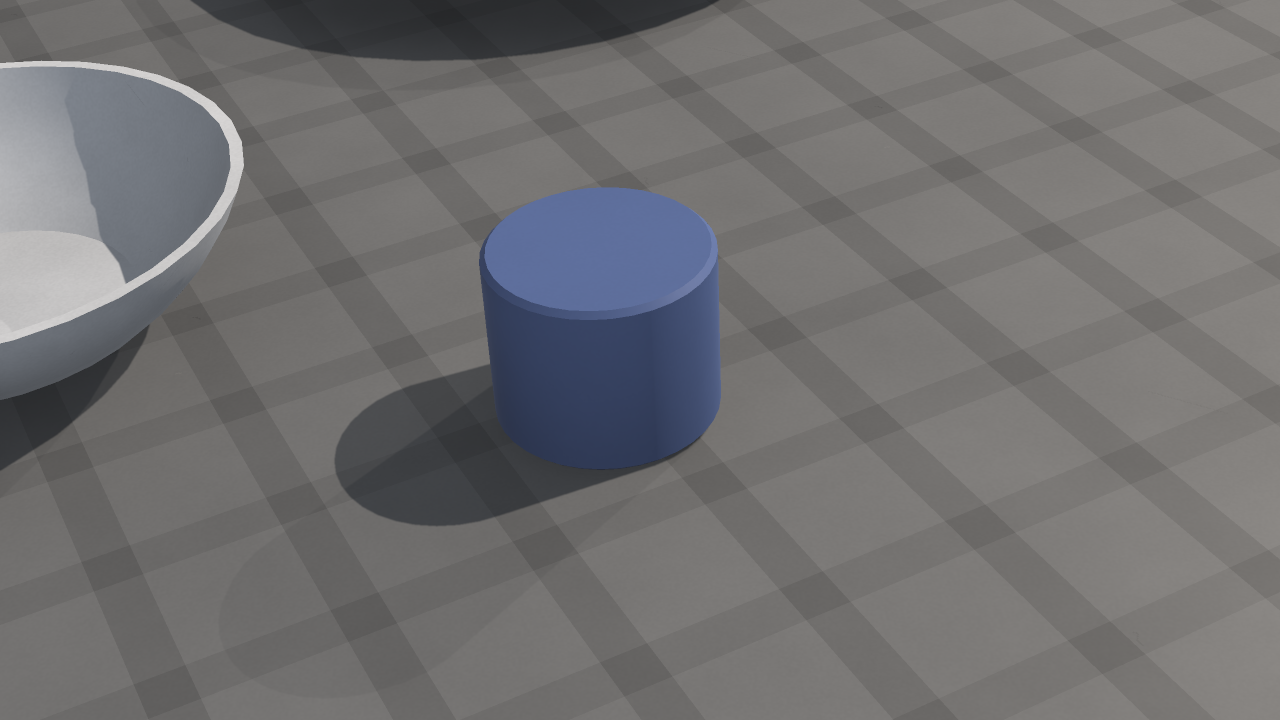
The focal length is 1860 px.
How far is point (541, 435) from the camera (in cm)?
38.4
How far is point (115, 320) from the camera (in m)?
0.387
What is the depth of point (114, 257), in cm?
45.3
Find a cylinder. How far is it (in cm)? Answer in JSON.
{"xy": [603, 326], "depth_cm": 36.3}
